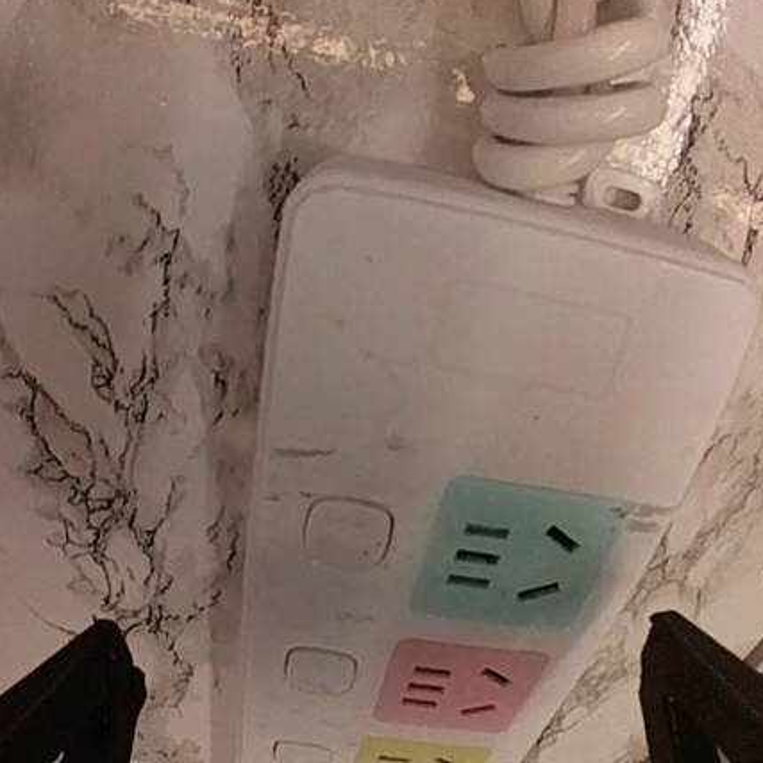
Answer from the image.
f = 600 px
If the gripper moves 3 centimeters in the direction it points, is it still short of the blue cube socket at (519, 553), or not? nope
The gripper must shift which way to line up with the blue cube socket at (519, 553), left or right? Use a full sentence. In this image, the blue cube socket at (519, 553) sits on the gripper's right.
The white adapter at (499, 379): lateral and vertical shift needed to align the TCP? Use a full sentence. In its own frame, the gripper should go toward the white adapter at (499, 379) by 1.7 centimeters to the right and 4.5 centimeters up.
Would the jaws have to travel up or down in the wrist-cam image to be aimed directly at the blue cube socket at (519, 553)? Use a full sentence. To point straight at the blue cube socket at (519, 553), the robot's hand shifts in its camera picture up.
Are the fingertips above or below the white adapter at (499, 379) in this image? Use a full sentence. In the image, the fingertips are below the white adapter at (499, 379).
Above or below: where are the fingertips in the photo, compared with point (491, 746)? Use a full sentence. In the photo, the fingertips are above point (491, 746).
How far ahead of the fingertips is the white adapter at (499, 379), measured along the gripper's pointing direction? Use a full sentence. The gripper's remaining advance to be level with the white adapter at (499, 379) is 1.8 centimeters.
